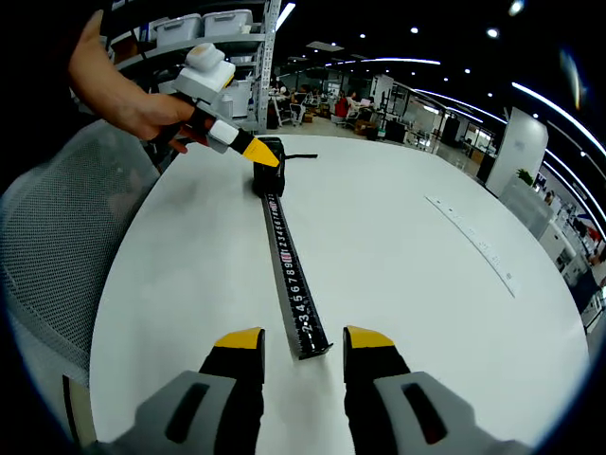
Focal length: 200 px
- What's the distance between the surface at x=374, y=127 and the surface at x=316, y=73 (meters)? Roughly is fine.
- 2.87 m.
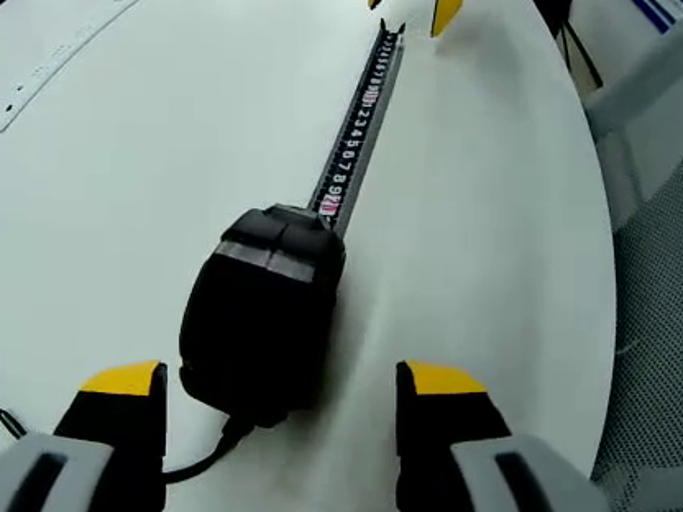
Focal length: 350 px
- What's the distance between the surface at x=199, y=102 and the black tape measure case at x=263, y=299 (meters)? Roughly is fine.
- 0.21 m.
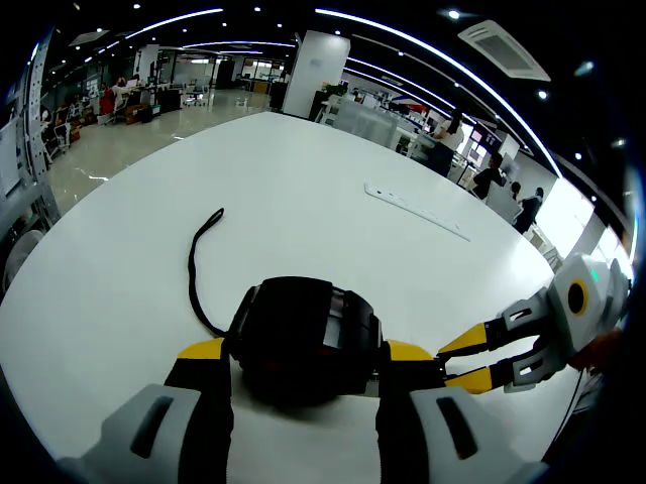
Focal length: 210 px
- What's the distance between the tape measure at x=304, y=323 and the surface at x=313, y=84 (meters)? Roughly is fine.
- 5.35 m.
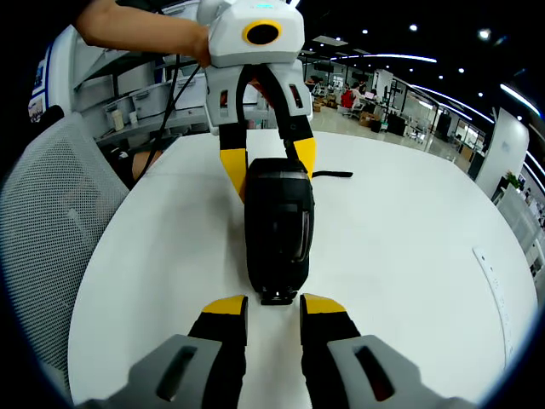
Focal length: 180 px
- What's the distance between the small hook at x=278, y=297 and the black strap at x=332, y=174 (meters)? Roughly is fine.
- 0.22 m.
